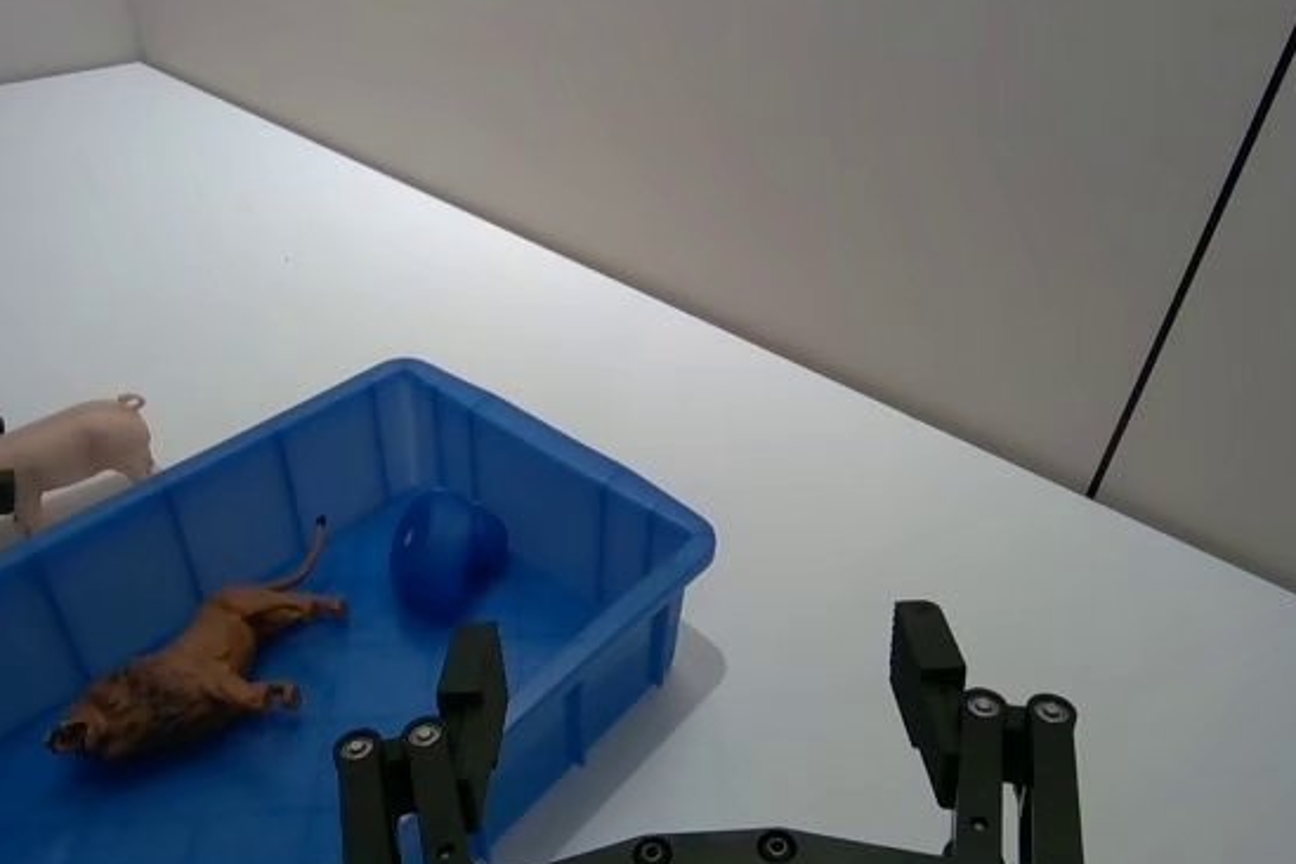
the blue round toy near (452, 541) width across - 4.5 cm.
